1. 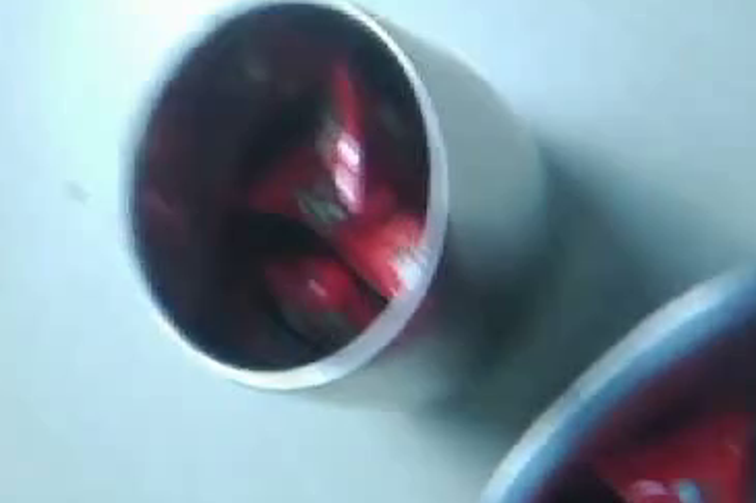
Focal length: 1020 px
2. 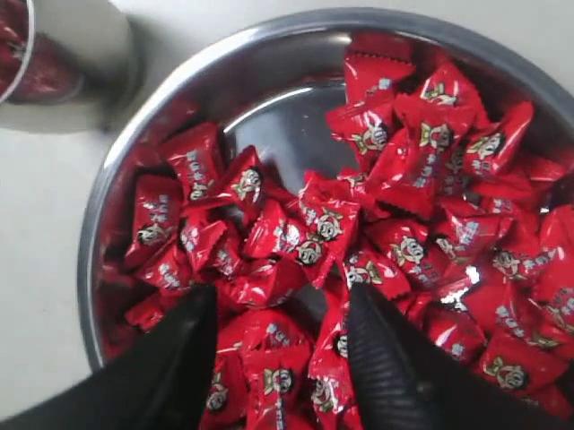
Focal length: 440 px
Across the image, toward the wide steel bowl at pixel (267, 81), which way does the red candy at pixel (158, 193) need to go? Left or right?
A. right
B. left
A
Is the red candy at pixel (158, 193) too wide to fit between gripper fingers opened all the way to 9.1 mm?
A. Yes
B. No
A
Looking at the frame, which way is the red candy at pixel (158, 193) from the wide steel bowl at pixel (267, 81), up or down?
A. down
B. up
A
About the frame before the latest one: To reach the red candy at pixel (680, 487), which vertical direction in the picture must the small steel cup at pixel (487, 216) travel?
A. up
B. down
B
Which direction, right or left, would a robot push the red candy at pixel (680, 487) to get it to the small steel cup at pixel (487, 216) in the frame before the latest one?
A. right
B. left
B
